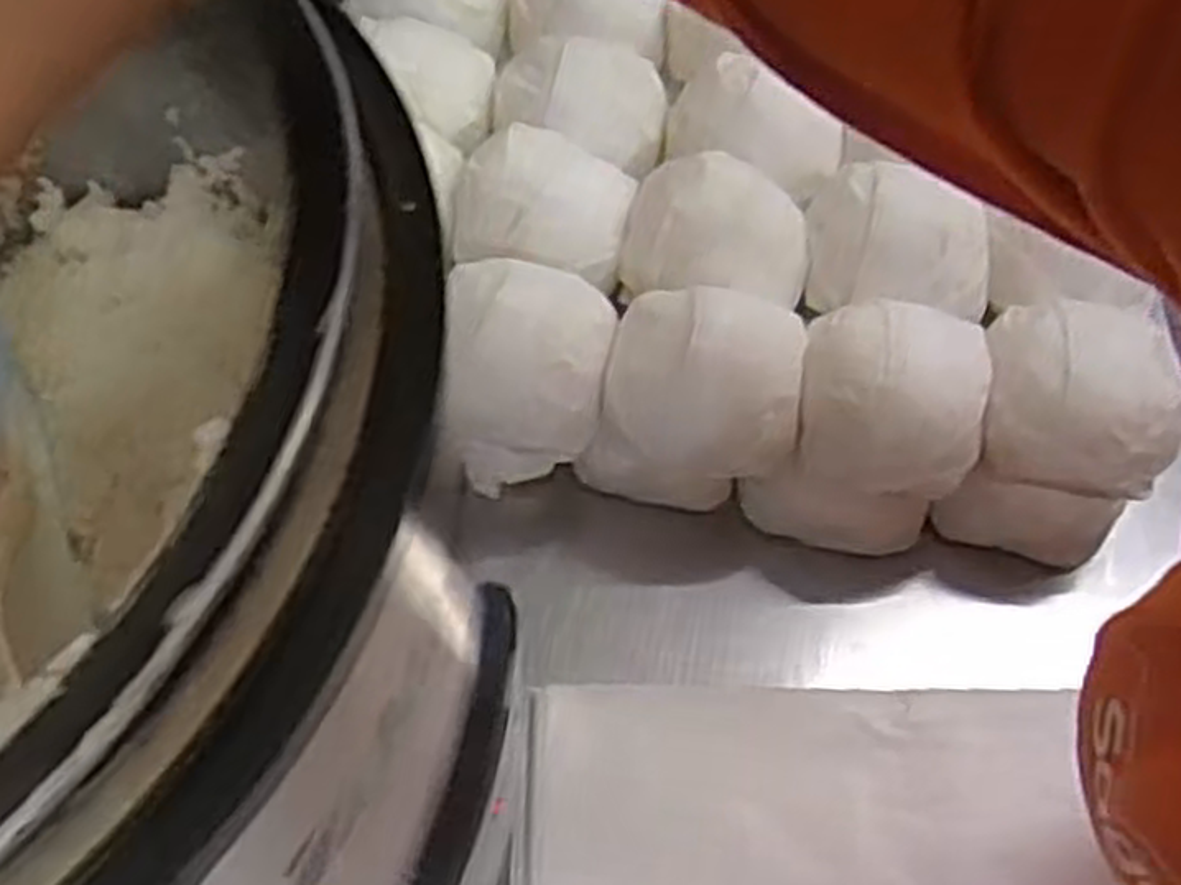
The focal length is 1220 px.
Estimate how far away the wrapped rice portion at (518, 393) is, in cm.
55.4
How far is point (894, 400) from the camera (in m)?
0.510
